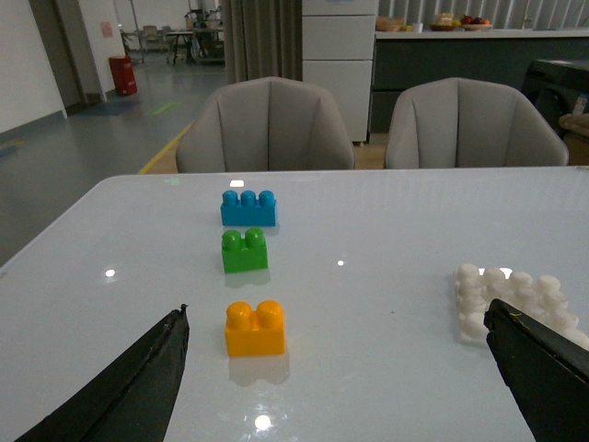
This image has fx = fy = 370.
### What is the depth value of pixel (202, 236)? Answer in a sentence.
The range from the camera to pixel (202, 236) is 24.9 inches.

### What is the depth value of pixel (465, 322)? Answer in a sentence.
The range from the camera to pixel (465, 322) is 16.7 inches.

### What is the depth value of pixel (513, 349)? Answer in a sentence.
The range from the camera to pixel (513, 349) is 3.5 inches.

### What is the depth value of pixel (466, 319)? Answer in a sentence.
The range from the camera to pixel (466, 319) is 16.9 inches.

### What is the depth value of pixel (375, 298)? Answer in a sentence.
The range from the camera to pixel (375, 298) is 19.0 inches.

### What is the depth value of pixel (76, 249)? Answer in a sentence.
The range from the camera to pixel (76, 249) is 24.0 inches.

